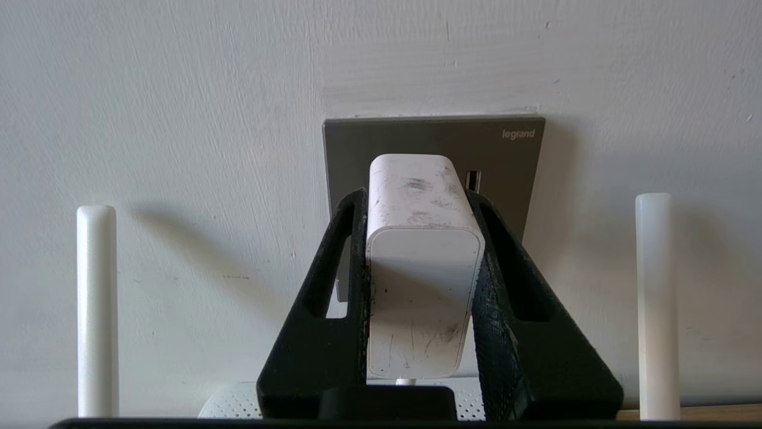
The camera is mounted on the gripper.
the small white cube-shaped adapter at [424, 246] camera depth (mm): 96
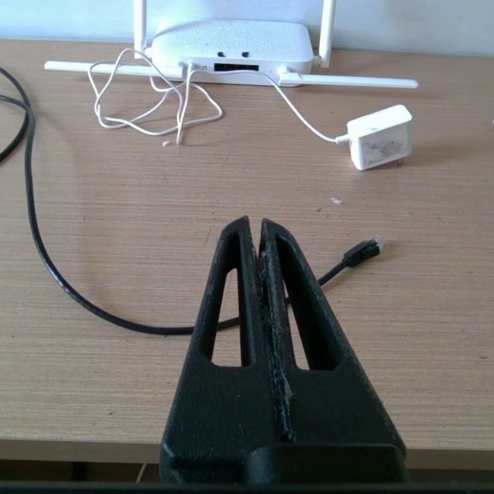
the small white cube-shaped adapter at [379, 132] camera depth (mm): 427
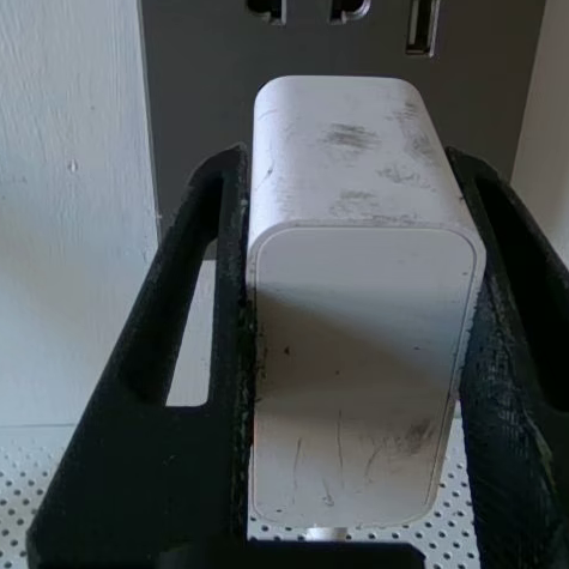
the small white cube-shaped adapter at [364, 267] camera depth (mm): 98
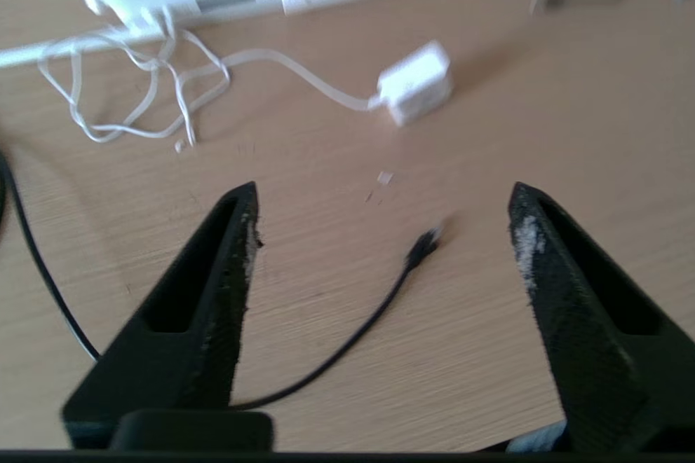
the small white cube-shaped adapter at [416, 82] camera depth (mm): 384
